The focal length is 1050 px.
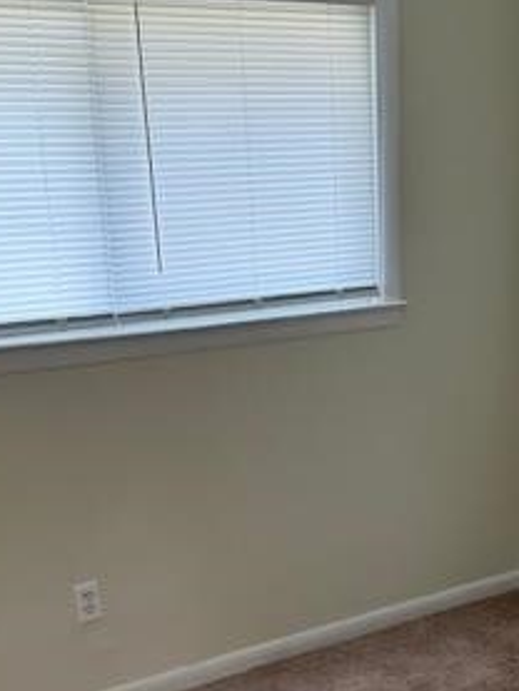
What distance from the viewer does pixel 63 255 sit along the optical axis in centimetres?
291

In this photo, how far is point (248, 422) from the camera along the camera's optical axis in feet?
10.5

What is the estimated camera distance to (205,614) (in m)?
3.18

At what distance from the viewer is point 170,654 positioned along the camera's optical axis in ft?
10.2

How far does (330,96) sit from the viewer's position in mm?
3341

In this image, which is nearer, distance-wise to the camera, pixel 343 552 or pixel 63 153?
pixel 63 153

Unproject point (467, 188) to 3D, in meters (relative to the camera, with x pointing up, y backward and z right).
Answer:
(0.52, -3.61, 0.70)

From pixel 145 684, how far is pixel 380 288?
147cm

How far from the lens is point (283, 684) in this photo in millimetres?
3130

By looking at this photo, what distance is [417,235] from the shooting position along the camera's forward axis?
11.5 feet

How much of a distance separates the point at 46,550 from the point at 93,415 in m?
0.40

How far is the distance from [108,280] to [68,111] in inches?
17.8

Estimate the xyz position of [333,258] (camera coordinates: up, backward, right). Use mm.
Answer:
(269, -3384, 235)

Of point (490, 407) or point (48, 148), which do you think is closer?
point (48, 148)

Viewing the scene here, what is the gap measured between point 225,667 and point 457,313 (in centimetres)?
143

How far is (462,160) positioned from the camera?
3586mm

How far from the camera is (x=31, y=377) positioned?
2841mm

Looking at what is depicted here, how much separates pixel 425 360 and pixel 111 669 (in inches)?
57.5

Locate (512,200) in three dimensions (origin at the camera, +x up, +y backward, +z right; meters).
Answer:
(0.49, -3.71, 0.88)

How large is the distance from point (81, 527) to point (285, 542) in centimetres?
71
